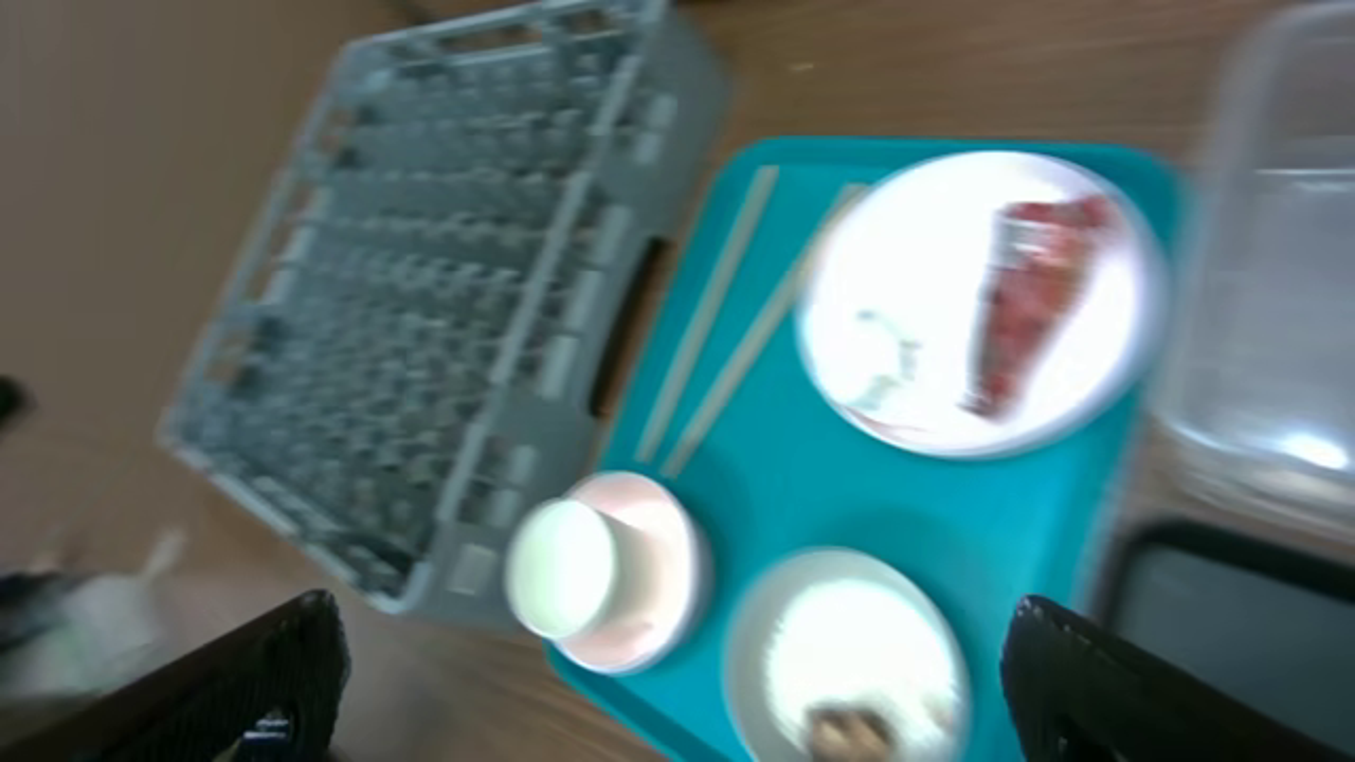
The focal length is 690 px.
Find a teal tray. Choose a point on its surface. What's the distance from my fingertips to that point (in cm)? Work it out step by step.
Where the fingertips would meet: pixel (669, 630), depth ≈ 9.5 cm
Teal tray: pixel (981, 525), depth ≈ 36.6 cm
Forward = object depth - fingertip depth = 36.6 - 9.5 = 27.1 cm
Right of the fingertips ≈ 16.6 cm
Down from the fingertips ≈ 4.4 cm
Straight-line distance = sqrt(forward^2 + right^2 + down^2) = sqrt(27.1^2 + 16.6^2 + 4.4^2) = 32.1 cm
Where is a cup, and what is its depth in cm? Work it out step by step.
Position in the image: (576, 553)
Edges: (541, 636), (602, 513)
Size in the image = sqrt((602 - 541)^2 + (636 - 513)^2) = 137 px
Actual size ≈ 7.7 cm
Depth = focal length * actual size / size in the image = 690 * 7.7 / 137 = 38.8 cm
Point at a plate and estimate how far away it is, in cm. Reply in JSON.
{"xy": [900, 261], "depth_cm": 43.4}
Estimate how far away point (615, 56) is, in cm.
60.3
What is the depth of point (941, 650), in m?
0.350
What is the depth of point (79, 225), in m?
0.718
